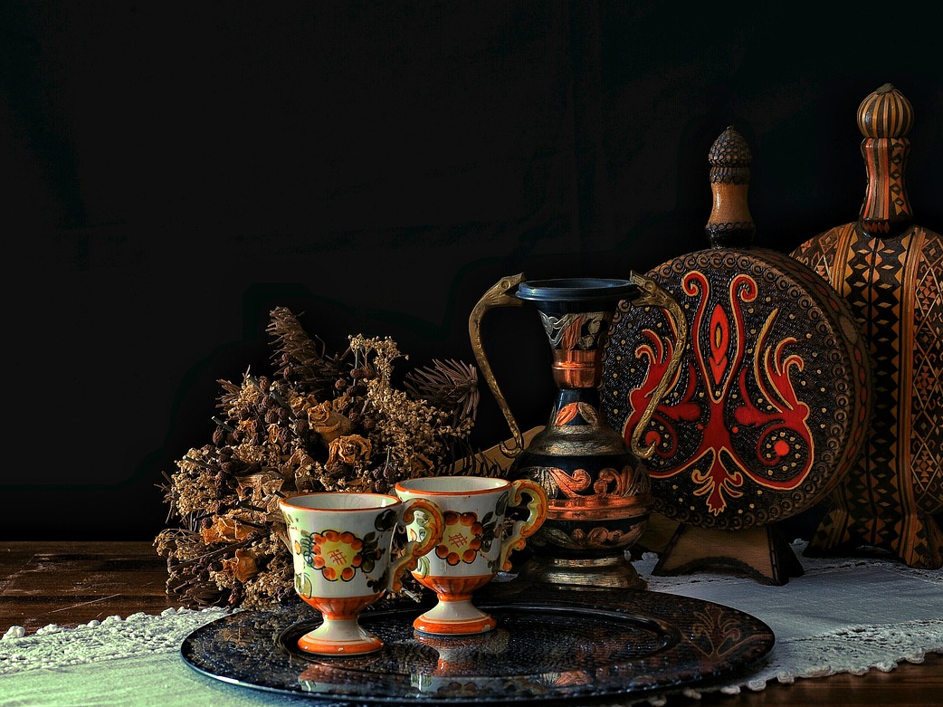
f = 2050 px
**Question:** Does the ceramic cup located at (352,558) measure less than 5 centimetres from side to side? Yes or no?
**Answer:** no

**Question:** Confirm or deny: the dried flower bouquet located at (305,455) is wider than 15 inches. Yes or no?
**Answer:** no

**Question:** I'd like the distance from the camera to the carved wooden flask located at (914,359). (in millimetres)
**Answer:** around 1267 millimetres

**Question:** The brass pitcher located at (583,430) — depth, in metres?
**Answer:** around 1.186 metres

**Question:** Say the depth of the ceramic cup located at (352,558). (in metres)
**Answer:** around 1.030 metres

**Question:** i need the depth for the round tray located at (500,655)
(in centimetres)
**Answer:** around 104.4 centimetres

